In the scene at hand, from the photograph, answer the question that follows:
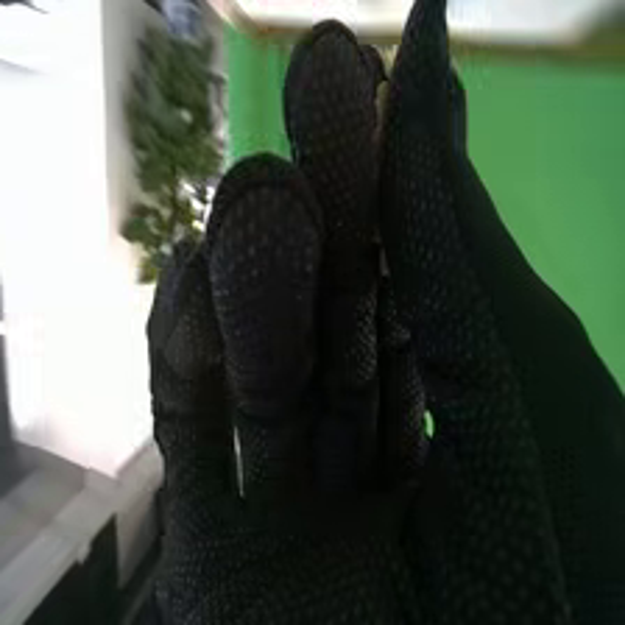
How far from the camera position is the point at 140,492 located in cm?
299.0

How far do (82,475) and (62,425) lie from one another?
30.1 cm

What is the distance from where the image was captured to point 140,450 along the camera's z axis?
117.14 inches

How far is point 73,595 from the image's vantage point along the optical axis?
237.1 centimetres

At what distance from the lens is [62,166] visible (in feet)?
8.03

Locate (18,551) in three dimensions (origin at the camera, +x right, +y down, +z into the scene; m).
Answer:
(-2.172, 0.989, 2.293)

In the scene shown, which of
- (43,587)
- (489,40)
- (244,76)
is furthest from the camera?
(43,587)

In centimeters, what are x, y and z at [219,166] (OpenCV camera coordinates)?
(-86.4, -72.7, 281.7)

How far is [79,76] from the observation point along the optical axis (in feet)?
7.73

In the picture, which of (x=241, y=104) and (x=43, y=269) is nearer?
(x=241, y=104)

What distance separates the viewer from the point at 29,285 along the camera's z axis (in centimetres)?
258.3

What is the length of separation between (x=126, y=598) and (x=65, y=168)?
7.118ft

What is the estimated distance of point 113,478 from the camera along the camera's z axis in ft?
9.01

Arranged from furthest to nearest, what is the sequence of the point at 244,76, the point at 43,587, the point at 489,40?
1. the point at 43,587
2. the point at 244,76
3. the point at 489,40

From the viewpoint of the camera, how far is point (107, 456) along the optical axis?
273.1cm

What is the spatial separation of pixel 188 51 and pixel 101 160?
0.83 m

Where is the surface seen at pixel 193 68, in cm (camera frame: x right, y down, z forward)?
(-101.1, -113.2, 260.6)

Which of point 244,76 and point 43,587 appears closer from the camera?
point 244,76

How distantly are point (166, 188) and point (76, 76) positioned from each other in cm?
74.3

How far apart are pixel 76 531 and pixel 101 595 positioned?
1.239 ft

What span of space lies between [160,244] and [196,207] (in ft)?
1.22

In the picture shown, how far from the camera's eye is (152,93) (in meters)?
2.57

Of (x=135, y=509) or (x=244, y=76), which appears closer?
(x=244, y=76)
